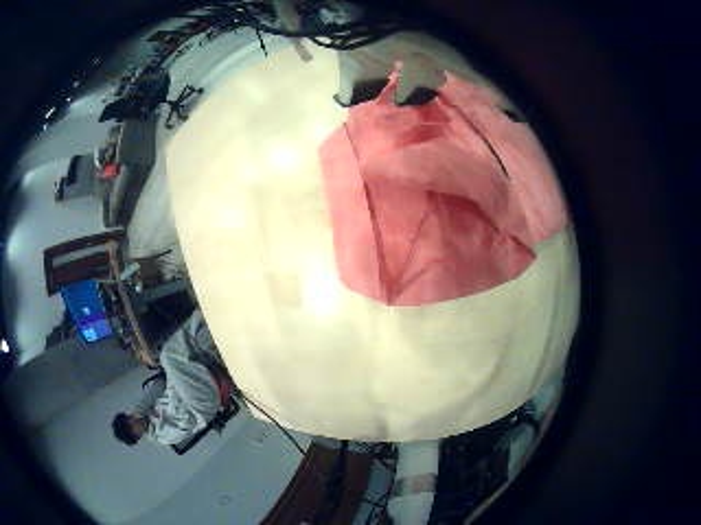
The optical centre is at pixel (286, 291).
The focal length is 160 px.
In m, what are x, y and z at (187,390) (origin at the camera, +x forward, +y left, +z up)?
(0.766, 0.576, -0.579)

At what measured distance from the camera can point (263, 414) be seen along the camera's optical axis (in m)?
0.360

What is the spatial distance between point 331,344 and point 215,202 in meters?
0.279

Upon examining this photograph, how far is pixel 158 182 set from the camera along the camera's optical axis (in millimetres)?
1570

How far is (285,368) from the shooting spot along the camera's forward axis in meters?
0.266

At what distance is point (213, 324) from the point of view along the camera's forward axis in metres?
0.330

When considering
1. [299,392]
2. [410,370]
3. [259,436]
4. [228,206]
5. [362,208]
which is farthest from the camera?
[259,436]

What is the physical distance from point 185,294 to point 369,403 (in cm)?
195.0

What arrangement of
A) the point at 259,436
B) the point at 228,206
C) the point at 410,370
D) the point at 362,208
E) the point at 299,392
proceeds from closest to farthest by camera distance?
1. the point at 362,208
2. the point at 410,370
3. the point at 228,206
4. the point at 299,392
5. the point at 259,436

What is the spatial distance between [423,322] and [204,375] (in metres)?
1.062

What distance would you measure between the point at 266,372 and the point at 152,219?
108.39 inches

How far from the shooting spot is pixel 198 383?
2.662ft

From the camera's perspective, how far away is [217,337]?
338 mm

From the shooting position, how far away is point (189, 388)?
77.4 cm

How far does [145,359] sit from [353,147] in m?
1.321

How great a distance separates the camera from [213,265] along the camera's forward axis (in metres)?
0.274

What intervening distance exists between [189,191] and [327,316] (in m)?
0.331

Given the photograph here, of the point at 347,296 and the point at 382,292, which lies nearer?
the point at 382,292

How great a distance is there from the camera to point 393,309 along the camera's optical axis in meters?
0.161

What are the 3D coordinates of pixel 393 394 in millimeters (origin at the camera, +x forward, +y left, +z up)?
(186, -156, -152)

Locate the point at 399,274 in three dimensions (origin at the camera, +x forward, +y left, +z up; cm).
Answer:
(12.2, -9.6, 1.4)

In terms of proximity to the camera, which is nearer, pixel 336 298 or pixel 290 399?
pixel 336 298

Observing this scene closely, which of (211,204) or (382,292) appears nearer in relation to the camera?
(382,292)
